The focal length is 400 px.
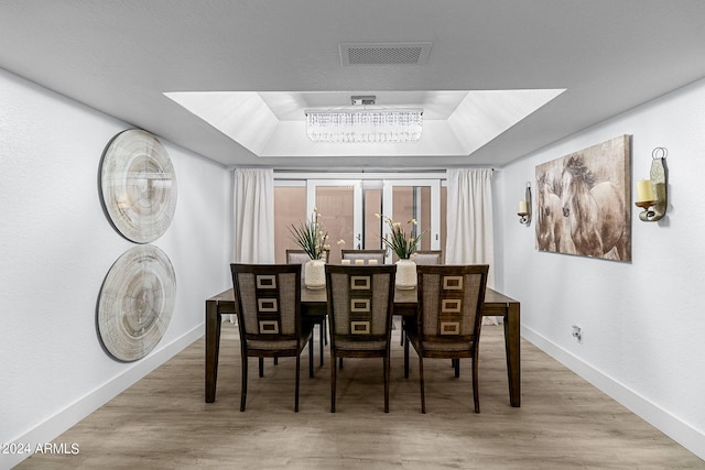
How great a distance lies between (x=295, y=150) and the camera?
4711 millimetres

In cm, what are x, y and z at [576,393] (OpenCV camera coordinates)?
(175, 124, 308)

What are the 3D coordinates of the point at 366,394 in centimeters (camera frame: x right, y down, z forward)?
(11, 124, 308)

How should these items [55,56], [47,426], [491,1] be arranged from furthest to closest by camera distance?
[47,426] > [55,56] > [491,1]

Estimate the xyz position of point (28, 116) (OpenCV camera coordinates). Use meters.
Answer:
(-1.84, -0.67, 2.24)

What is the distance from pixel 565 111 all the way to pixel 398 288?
1.86 m

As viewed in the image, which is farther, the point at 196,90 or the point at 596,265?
the point at 596,265

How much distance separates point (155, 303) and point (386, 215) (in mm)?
3149

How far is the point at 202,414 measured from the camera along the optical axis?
2.73 m

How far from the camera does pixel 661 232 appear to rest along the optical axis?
256cm

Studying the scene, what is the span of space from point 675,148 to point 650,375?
1493mm

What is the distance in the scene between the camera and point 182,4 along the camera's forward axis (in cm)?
151

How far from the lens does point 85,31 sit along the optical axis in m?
1.70

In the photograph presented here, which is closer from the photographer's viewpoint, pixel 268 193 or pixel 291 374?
pixel 291 374

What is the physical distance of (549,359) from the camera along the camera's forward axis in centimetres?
388

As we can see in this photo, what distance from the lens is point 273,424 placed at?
8.55 ft

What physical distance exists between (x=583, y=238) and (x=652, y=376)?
1178 mm

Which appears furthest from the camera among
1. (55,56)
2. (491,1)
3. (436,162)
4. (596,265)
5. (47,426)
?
(436,162)

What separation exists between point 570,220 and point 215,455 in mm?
3338

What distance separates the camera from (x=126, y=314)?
3102 millimetres

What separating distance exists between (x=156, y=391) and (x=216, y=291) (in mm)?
2069

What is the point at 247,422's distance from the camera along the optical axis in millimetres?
2631
